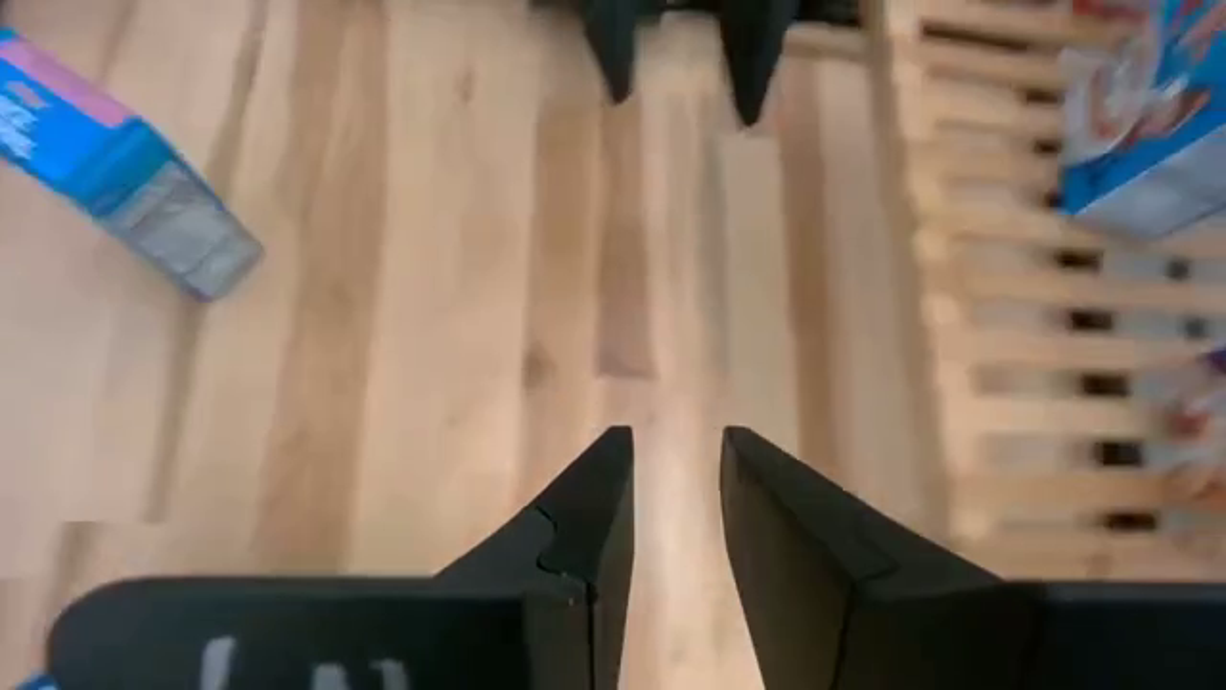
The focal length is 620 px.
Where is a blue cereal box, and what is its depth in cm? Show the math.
Position in the image: (79, 142)
Edges: (83, 207), (145, 122)
Size in the image = sqrt((145 - 83)**2 + (207 - 122)**2) = 105 px
Actual size ~ 4.1 cm
Depth = focal length * actual size / size in the image = 620 * 4.1 / 105 = 24.2 cm
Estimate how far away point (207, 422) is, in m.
0.330
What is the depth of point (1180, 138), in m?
0.217
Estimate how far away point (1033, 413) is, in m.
0.236
